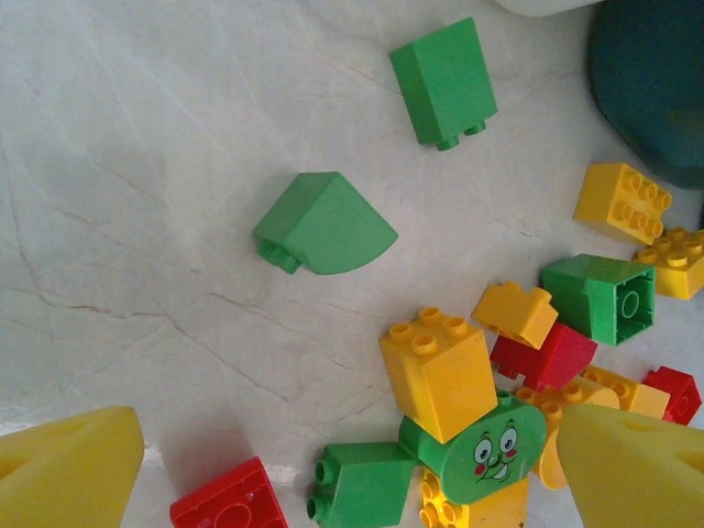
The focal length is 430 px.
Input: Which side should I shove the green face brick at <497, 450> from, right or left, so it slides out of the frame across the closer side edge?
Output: Left
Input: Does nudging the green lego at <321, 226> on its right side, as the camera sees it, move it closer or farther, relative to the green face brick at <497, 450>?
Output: Farther
